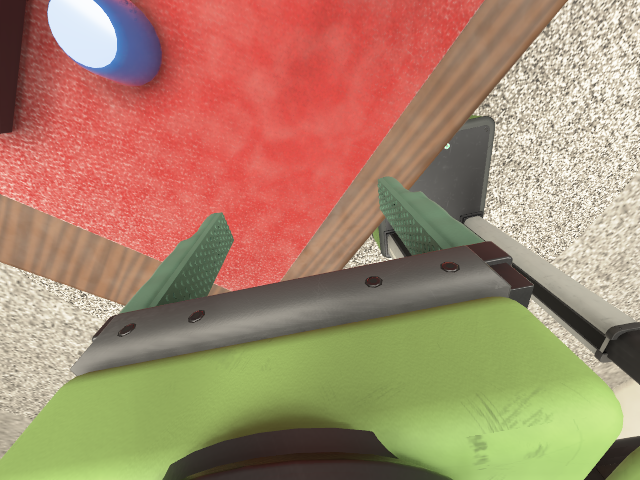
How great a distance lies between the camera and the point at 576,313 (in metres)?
0.679

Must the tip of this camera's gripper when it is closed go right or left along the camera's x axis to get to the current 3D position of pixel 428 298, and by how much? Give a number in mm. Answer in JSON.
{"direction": "right", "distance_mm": 38}

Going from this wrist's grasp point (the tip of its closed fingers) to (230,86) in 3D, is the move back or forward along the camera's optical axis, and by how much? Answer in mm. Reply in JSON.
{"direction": "forward", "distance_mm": 174}

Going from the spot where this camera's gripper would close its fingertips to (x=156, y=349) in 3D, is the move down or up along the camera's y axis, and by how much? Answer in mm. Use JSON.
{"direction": "down", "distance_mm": 49}

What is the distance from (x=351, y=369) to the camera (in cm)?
4.8

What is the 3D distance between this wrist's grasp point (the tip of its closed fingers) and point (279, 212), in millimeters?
280

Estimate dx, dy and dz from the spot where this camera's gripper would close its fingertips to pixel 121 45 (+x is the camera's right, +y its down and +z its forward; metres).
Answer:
(-0.204, -0.191, 0.093)

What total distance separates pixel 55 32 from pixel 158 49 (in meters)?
0.095

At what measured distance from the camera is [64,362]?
1.839 meters

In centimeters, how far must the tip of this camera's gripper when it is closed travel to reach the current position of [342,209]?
29.3

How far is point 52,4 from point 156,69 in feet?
0.315

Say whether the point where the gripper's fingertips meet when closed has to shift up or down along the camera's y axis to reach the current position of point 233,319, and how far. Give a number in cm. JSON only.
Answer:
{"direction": "down", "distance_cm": 4.2}

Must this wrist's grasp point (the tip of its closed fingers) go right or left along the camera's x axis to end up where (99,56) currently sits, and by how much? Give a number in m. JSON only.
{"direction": "left", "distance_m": 0.229}

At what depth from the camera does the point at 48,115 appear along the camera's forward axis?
14.23 inches

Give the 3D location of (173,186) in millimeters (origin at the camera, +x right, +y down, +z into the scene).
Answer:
(-243, -89, 422)

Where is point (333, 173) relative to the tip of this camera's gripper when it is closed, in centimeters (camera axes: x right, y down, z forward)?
(3.5, -9.1, 24.4)

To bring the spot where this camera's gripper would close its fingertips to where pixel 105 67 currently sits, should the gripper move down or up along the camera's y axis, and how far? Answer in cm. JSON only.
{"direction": "up", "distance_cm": 17.1}

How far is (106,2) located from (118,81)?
0.260 ft

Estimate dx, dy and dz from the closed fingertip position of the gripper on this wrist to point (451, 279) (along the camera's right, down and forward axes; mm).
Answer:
(46, 31, -120)

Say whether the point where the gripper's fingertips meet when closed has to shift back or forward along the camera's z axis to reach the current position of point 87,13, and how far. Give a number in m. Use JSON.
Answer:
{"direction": "forward", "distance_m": 0.077}
